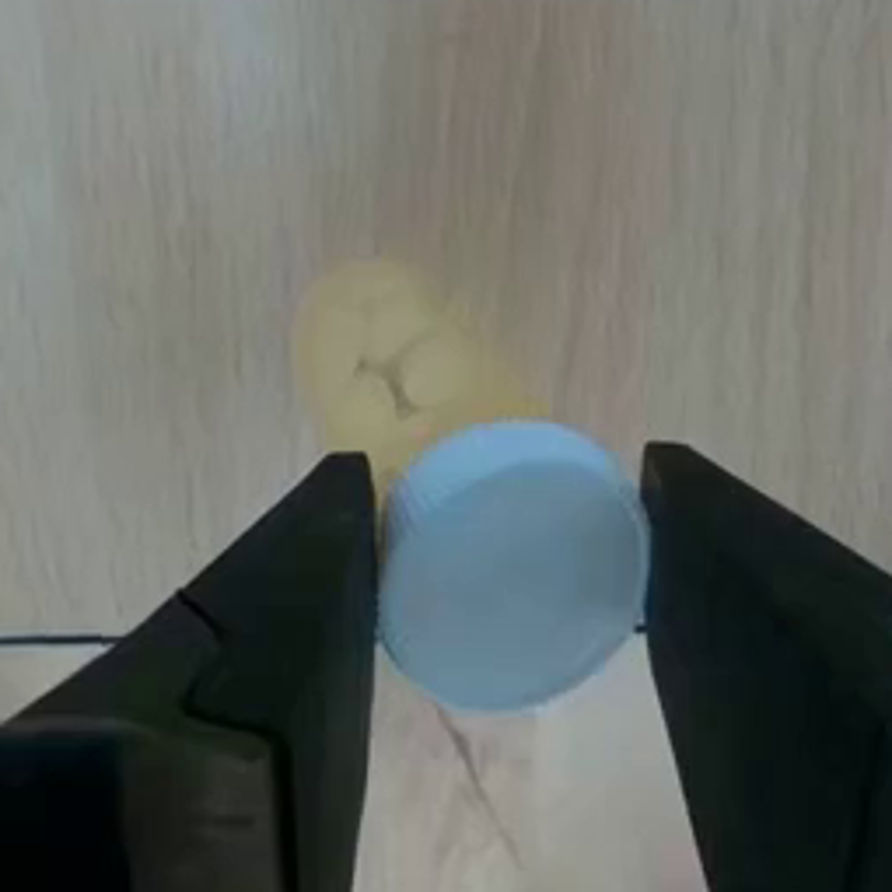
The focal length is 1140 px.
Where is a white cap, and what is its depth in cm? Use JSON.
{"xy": [515, 519], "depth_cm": 9.7}
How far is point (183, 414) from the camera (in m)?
0.178
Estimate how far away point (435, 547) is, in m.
0.097
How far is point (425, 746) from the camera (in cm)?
23.9
